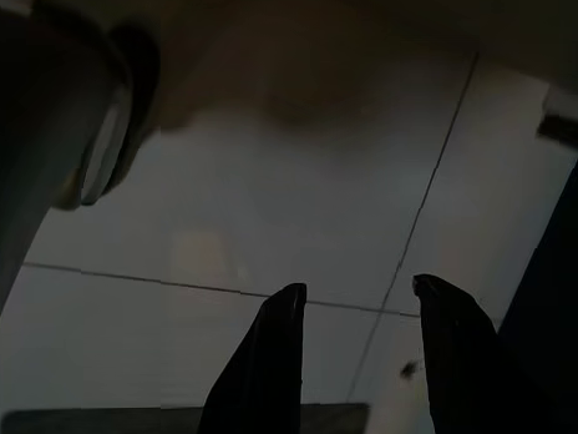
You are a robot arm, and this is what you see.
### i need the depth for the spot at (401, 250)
77.0 centimeters or so.

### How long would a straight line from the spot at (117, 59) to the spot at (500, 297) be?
77.2 centimeters or so.

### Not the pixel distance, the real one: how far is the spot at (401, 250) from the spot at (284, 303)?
69.8 centimeters

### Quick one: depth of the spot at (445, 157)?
The depth is 72.1 centimeters.

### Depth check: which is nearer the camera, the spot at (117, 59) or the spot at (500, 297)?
the spot at (117, 59)

